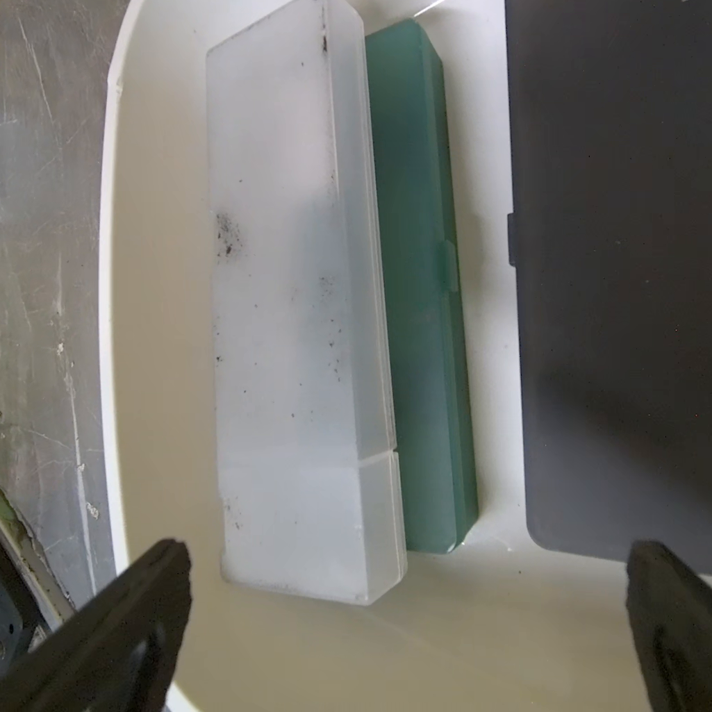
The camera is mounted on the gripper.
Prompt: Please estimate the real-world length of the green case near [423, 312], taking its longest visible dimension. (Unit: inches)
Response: 7.8 inches

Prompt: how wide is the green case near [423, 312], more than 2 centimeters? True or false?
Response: True

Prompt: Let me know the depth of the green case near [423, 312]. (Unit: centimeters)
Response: 18.3 centimeters

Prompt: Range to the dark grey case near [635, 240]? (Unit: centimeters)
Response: 14.9 centimeters

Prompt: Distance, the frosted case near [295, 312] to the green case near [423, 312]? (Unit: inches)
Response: 1.9 inches

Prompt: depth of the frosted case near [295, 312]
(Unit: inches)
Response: 7.0 inches

